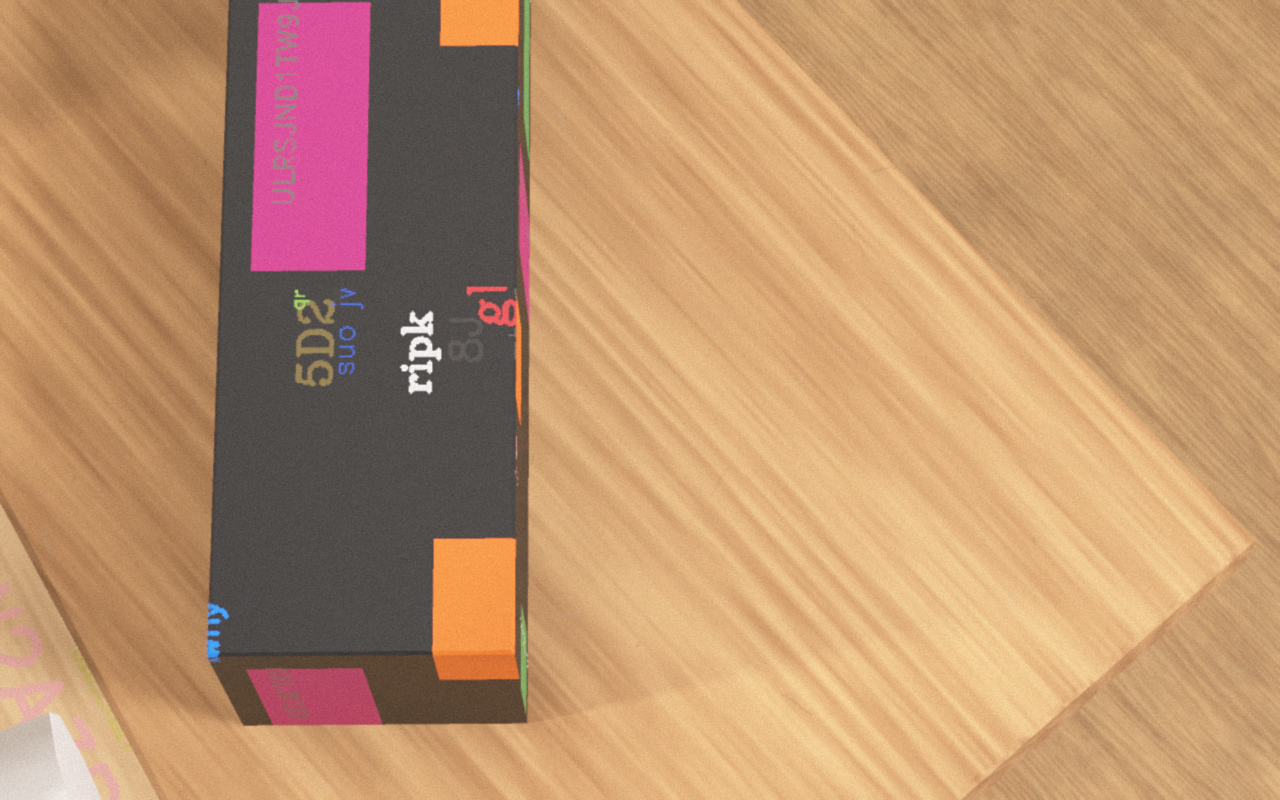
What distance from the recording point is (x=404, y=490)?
82.0 cm

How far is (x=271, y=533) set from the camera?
32.16 inches

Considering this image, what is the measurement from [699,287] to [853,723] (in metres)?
0.119

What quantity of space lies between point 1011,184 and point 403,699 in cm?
107.2

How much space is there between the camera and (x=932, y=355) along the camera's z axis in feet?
2.965

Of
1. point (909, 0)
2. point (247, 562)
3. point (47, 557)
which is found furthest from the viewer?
point (909, 0)

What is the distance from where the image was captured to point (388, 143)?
33.32 inches

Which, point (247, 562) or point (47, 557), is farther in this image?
point (47, 557)

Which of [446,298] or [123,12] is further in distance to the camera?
[123,12]

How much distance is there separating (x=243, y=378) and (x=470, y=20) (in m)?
0.104

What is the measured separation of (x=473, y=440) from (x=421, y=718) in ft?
0.273

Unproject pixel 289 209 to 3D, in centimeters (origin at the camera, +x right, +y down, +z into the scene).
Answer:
(-8.3, -4.5, 84.1)

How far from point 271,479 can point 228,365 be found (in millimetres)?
30

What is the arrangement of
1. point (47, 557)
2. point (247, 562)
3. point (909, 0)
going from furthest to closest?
point (909, 0), point (47, 557), point (247, 562)

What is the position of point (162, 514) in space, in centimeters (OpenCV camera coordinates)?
(-11.9, 2.9, 89.3)

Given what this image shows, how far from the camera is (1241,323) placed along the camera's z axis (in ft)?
6.068

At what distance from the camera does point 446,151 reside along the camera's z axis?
2.774 feet

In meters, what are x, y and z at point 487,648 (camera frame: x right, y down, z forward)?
(-0.034, 0.056, 0.808)

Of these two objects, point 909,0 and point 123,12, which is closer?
point 123,12

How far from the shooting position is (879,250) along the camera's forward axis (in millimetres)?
913

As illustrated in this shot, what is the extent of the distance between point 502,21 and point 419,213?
53 millimetres

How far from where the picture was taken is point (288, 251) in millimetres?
838

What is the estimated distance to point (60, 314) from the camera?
910 mm
